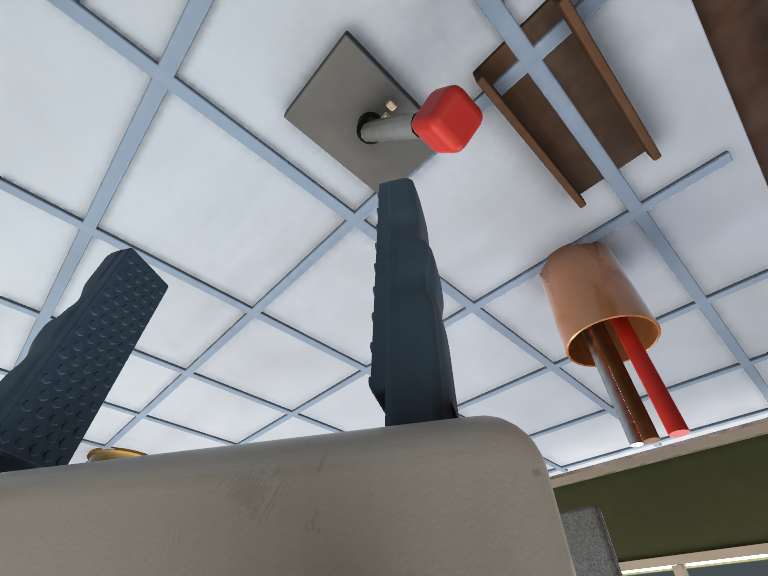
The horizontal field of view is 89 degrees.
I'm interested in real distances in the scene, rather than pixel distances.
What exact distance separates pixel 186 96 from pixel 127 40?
61 mm

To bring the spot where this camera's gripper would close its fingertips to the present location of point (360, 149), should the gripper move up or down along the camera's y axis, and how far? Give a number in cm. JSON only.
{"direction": "up", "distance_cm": 12.2}

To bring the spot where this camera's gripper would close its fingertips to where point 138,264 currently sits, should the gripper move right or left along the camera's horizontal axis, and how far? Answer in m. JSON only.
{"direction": "left", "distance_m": 0.094}

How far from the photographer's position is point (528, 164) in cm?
44.4

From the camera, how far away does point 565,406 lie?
2.791 ft

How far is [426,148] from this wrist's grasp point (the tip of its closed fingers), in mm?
311

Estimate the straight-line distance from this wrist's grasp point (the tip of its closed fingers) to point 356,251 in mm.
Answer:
408

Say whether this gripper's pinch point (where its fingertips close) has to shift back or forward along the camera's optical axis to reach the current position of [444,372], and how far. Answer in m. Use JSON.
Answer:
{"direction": "back", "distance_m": 0.059}

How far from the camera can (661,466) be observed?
2.824 m

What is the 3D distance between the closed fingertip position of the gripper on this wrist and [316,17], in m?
0.306

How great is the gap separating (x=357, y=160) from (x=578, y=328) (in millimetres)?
315

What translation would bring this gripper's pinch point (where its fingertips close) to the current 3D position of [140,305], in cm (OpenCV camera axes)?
(-9.1, 3.3, 1.2)

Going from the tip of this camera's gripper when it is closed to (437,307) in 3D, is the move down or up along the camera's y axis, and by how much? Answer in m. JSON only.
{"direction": "down", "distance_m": 0.031}

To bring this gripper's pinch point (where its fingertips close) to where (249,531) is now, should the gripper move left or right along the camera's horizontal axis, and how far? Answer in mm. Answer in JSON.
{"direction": "left", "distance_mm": 18}

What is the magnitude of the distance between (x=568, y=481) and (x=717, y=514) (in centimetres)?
94.5

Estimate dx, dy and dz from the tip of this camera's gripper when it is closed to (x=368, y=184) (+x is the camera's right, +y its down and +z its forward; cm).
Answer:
(-1.8, -9.2, 31.5)

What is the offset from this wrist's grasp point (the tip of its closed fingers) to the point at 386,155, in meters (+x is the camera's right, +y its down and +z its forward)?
(0.002, -0.117, 0.289)

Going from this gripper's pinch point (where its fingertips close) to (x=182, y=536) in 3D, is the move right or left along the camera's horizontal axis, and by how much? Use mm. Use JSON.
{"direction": "left", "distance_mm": 28}

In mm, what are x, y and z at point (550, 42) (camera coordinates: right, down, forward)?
(150, -221, 353)

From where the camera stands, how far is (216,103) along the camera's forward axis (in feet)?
1.311
